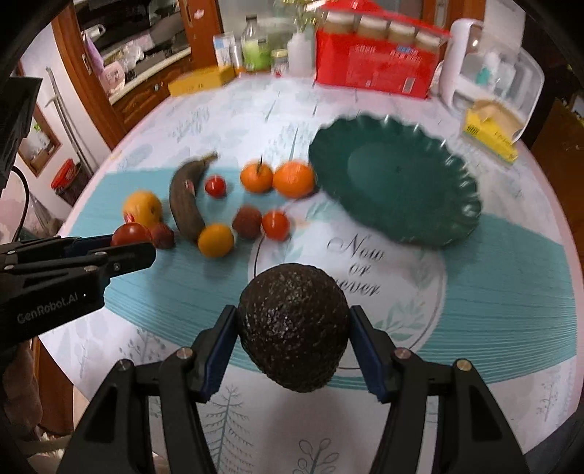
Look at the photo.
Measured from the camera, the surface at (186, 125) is 37 centimetres away.
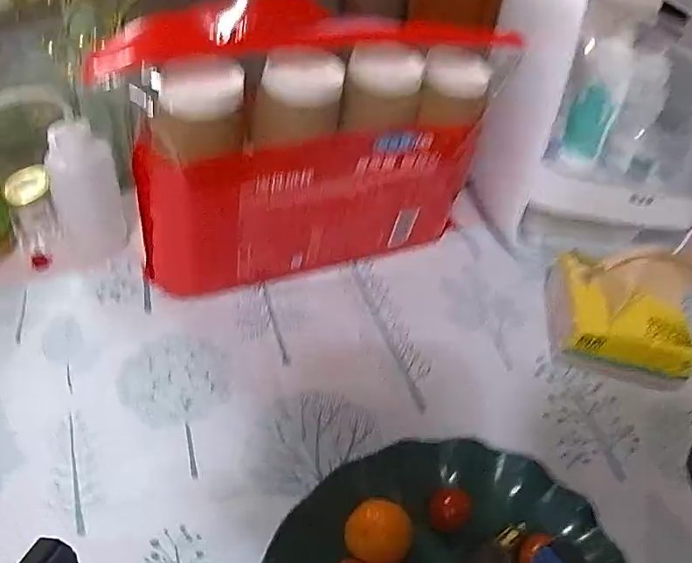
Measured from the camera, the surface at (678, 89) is 48 centimetres away.
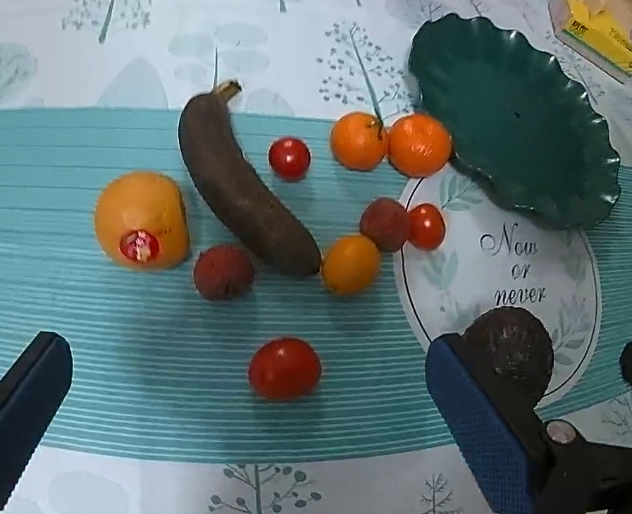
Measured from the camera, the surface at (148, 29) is 31 centimetres away.
